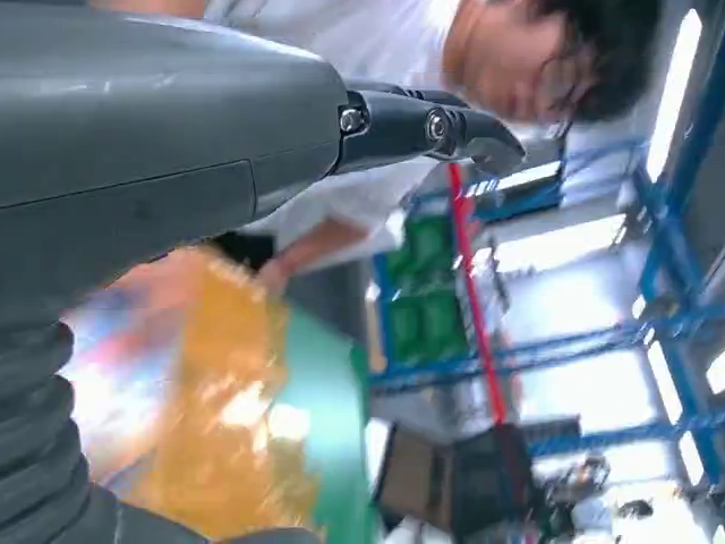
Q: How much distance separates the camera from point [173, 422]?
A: 0.442 meters
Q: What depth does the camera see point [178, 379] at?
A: 0.462 meters
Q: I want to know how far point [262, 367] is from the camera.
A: 0.596 meters
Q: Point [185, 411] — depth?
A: 0.459 meters
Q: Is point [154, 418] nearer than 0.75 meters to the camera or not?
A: yep
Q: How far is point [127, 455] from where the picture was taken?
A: 0.390 meters
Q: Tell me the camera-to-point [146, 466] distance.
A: 0.403 meters
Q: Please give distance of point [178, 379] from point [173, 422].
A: 0.039 meters
